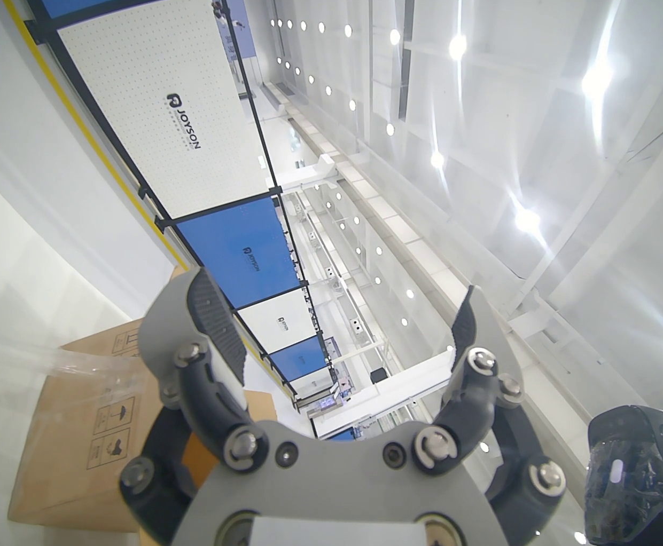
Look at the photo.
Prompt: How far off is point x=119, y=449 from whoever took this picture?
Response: That's 0.9ft.

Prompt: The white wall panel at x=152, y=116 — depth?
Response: About 6.1ft from the camera.

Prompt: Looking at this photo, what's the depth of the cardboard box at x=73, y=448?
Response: It's about 0.9ft away.

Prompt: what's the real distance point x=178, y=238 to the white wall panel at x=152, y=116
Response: Looks like 3.6ft.

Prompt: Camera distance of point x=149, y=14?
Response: Estimated at 4.9ft.

